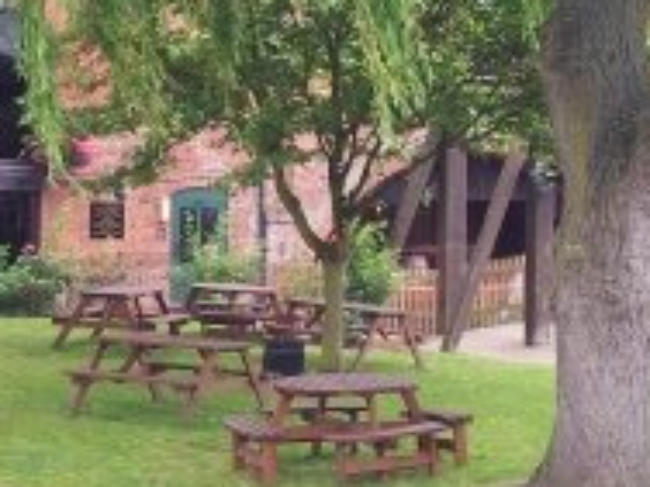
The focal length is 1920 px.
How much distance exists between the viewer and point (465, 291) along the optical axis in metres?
22.7

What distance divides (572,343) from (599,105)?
1.43 m

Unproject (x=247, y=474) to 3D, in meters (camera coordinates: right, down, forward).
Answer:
(-0.51, 1.51, 12.62)

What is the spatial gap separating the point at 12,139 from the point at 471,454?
14.4 m

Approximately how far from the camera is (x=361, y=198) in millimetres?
18133

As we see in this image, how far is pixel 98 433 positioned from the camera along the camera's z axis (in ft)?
47.1

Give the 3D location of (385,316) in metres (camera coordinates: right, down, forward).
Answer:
(0.59, 0.71, 19.01)

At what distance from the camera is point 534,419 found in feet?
52.2

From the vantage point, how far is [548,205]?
24.7m

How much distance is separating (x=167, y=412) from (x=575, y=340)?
501 cm

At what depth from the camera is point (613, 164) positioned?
451 inches

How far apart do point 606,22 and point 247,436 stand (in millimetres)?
3465

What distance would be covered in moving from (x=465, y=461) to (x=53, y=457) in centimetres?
281

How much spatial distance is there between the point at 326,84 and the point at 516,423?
4172 mm

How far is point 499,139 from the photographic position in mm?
17965

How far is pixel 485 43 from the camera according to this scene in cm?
1672

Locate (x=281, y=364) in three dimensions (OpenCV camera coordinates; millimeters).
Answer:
(-377, 1041, 16627)

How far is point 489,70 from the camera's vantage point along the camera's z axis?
16.9m
